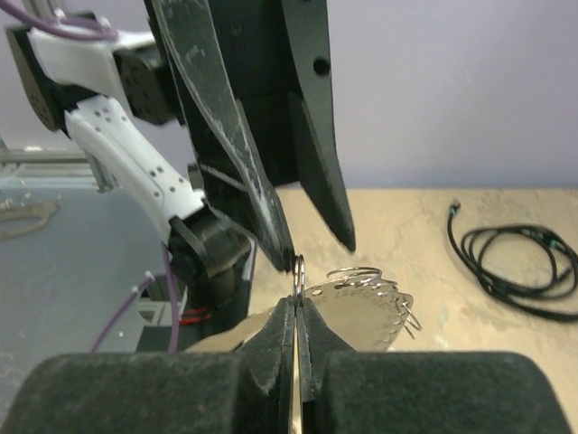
Q: Please report the distance between the lens and the surface at <576, 139>. I need it in millimeters.
A: About 685 mm.
Q: Tell me the distance from the viewpoint to the surface at <116, 230>. I need it in millimeters.
A: Approximately 662 mm.
Q: whether the surface at <360, 199> is farther from the viewer than the surface at <337, 165>
Return a boolean.
A: True
Q: What is the distance between the camera and the surface at <72, 214> (millimeters)?
A: Approximately 698 mm.
Q: What's the z-distance of the surface at <363, 204> from the camera (millimeters)?
A: The surface at <363, 204> sits about 699 mm away.
Q: So how far is the surface at <72, 214> from the surface at <576, 139> (millimeters)?
A: They're about 909 mm apart.
Q: From the camera, how far is the surface at <79, 103> (millimeters)?
A: It's roughly 467 mm from the lens.
